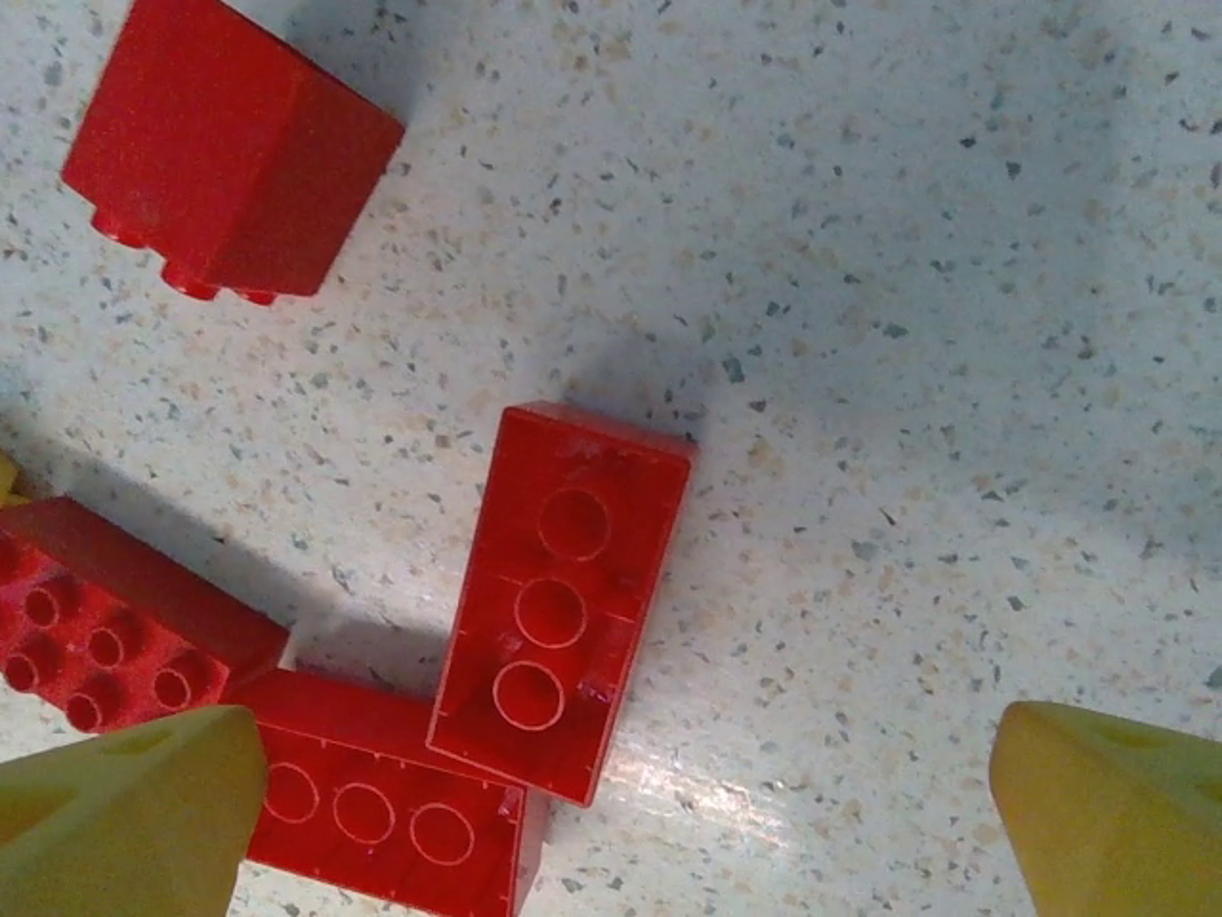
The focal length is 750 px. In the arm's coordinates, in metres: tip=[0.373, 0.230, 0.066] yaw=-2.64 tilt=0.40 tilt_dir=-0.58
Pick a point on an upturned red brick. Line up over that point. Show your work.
Upturned red brick: pixel (558, 602)
Spot straight below the gripper: (675, 615)
Gap right in the image ≈ -0.016 m
Gap up in the image ≈ 0.008 m
Image right, in the arm's axes = (cos(yaw), sin(yaw)) = (cos(-2.64), sin(-2.64)) = (-0.877, -0.481)
Image up, in the arm's axes = (-sin(yaw), cos(yaw)) = (0.481, -0.877)
Move = gap right · image right + gap up · image up = -0.016 · (-0.877, -0.481) + 0.008 · (0.481, -0.877) = (0.018, 0.001) m
New position = tip + move = (0.373, 0.230) + (0.018, 0.001) = (0.391, 0.231) m
Length of the move = √(0.018² + 0.001²) = 0.018 m
Lined up to begin with (within 0.02 m)? 0.018 < 0.02, so yes
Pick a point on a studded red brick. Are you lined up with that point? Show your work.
Studded red brick: pixel (96, 640)
Spot straight below the gripper: (675, 615)
Gap right in the image ≈ -0.113 m
Gap up in the image ≈ -0.006 m
Image right, in the arm's axes = (cos(yaw), sin(yaw)) = (cos(-2.64), sin(-2.64)) = (-0.877, -0.481)
Image up, in the arm's axes = (-sin(yaw), cos(yaw)) = (0.481, -0.877)
Move = gap right · image right + gap up · image up = -0.113 · (-0.877, -0.481) + (-0.006) · (0.481, -0.877) = (0.096, 0.060) m
New position = tip + move = (0.373, 0.230) + (0.096, 0.060) = (0.469, 0.290) m
Length of the move = √(0.096² + 0.060²) = 0.113 m
Lined up (within 0.02 m)? 0.113 ≥ 0.02, so no
